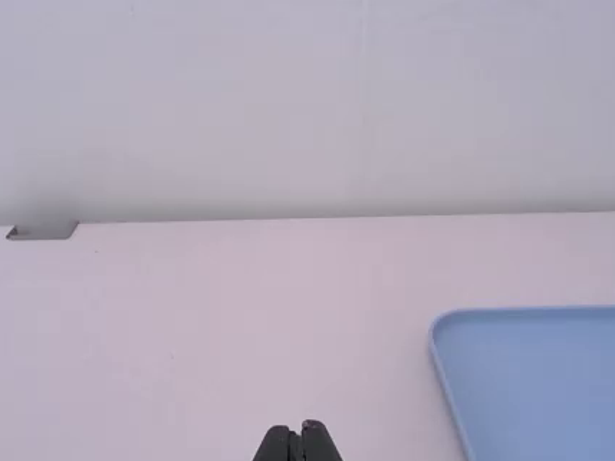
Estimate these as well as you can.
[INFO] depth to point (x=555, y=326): 42.7 cm
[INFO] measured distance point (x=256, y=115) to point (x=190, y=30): 9.7 cm
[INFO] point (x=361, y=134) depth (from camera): 56.2 cm
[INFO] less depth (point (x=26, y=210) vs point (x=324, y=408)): Point (x=324, y=408)
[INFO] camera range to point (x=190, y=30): 51.0 cm
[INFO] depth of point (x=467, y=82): 54.0 cm
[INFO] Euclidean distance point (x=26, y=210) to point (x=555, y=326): 52.2 cm
